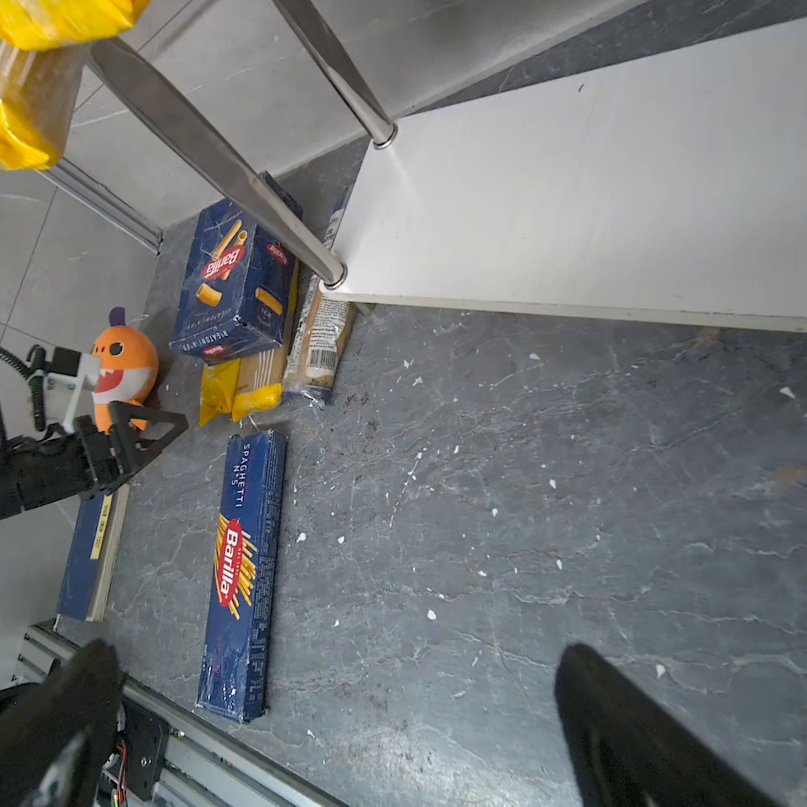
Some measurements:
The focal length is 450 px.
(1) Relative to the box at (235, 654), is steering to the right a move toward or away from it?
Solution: away from
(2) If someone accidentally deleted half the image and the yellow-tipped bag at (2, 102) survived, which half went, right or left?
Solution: right
